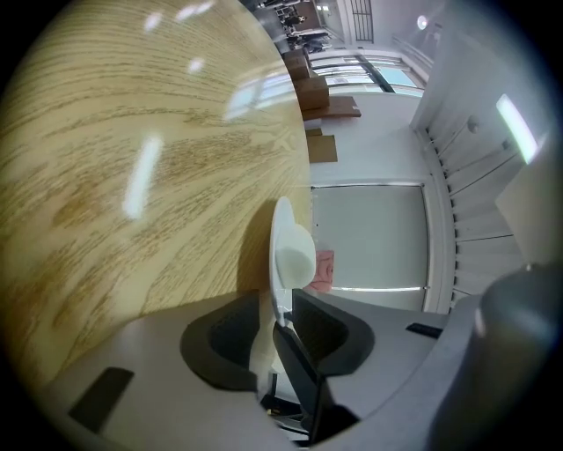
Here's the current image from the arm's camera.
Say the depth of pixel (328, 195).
2067 mm
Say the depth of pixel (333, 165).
1950 mm
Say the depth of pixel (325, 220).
2043 mm
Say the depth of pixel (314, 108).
1871 mm
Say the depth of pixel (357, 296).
1751 mm
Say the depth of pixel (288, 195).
207 mm
